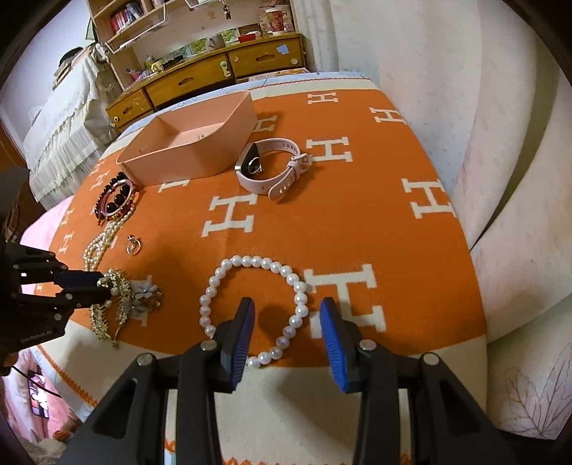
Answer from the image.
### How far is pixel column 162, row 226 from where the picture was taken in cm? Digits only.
19.3

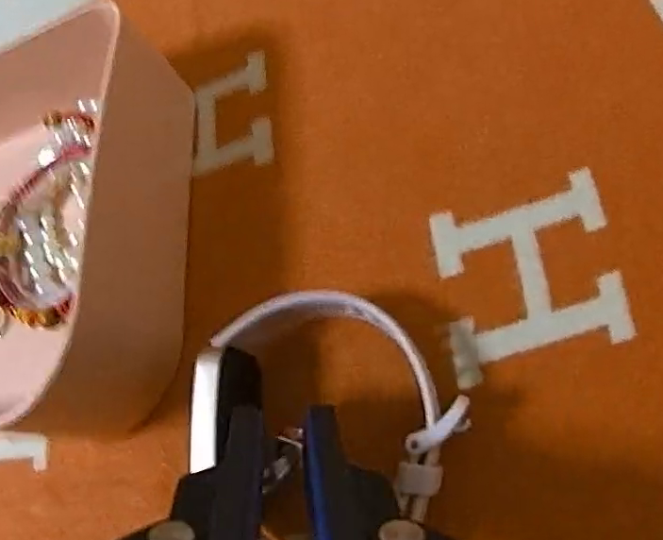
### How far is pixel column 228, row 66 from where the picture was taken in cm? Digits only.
19.1

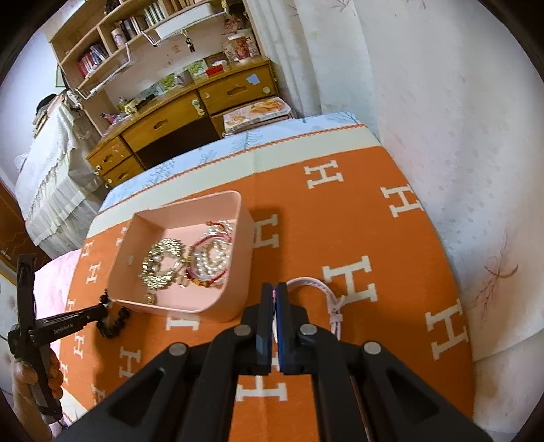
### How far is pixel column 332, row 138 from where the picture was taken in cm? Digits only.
30.3

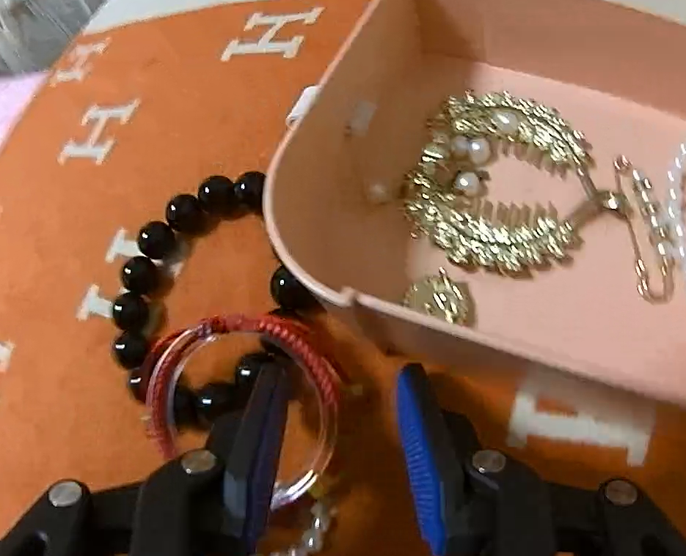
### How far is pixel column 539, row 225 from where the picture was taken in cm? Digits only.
13.5

